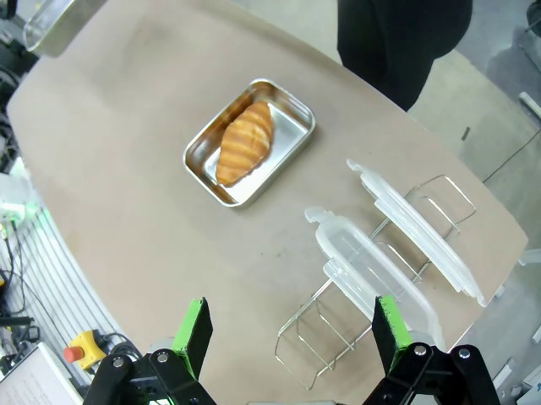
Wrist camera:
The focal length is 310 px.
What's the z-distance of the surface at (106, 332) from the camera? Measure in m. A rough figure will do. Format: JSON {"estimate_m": 0.62}
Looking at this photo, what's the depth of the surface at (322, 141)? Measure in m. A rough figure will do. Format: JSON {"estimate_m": 0.46}
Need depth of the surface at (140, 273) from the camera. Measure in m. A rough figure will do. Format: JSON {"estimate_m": 0.48}
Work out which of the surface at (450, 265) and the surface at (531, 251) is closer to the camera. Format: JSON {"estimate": "surface at (450, 265)"}
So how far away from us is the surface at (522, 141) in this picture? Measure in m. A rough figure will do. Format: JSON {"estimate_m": 1.19}
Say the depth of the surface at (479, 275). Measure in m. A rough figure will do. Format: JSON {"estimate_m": 0.39}
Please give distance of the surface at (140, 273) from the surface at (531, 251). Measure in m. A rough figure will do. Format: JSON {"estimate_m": 1.05}
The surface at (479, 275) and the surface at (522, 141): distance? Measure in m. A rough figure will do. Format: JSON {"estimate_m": 1.37}
